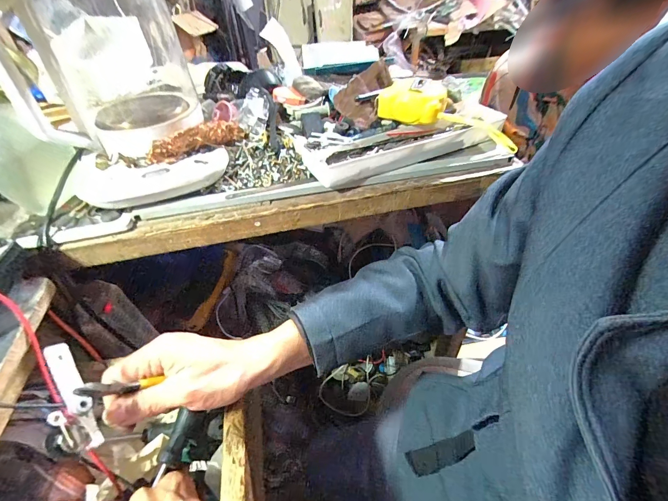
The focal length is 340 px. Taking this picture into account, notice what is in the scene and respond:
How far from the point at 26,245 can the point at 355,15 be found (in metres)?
2.475

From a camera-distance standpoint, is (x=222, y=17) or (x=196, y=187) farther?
(x=222, y=17)

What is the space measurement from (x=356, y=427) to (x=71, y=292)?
0.448 meters

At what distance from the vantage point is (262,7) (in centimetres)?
228.1

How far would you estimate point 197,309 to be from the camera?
69.2cm

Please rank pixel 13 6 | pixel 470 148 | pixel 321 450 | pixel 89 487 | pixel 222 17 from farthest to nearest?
pixel 222 17
pixel 321 450
pixel 470 148
pixel 89 487
pixel 13 6

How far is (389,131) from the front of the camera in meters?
0.434

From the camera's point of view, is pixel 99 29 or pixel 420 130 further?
pixel 99 29

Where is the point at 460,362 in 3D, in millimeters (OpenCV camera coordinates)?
(234, 206, 622)

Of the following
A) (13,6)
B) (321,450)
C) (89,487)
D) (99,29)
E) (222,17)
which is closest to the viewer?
(13,6)

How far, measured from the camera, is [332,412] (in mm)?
546

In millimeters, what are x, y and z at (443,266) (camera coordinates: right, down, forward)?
(119, 17, 365)

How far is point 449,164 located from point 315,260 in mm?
399

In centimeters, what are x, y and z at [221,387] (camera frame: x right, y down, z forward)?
(-9.5, 11.5, 28.4)

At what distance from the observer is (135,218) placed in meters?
0.380

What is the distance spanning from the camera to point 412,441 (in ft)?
1.587

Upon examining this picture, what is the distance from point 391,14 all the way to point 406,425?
2.364 meters

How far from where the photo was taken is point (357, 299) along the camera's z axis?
14.30 inches

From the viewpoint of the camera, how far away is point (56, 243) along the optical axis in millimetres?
367

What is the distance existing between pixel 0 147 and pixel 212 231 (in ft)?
0.741

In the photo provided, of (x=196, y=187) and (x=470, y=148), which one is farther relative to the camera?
(x=470, y=148)

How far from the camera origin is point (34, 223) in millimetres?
385

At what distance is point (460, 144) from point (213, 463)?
47.8 cm
